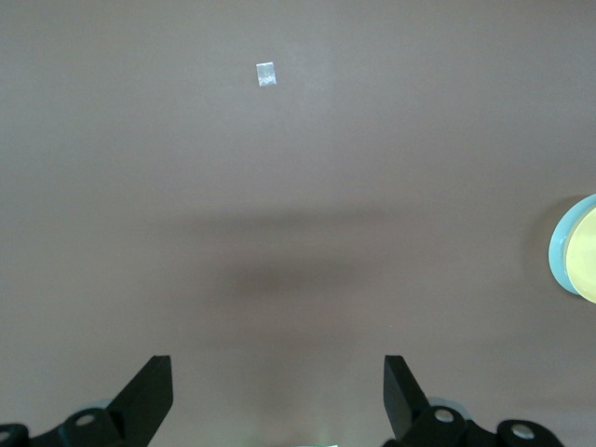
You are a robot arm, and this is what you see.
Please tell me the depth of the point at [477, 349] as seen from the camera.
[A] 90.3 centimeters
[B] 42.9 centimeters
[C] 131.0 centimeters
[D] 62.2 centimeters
D
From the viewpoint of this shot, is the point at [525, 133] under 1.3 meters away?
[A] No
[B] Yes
B
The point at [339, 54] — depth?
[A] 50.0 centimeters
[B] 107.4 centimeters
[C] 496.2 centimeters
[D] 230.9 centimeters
A
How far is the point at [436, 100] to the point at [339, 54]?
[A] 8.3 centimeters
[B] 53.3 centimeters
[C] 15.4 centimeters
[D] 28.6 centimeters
C
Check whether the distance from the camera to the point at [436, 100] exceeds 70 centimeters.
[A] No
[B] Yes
A
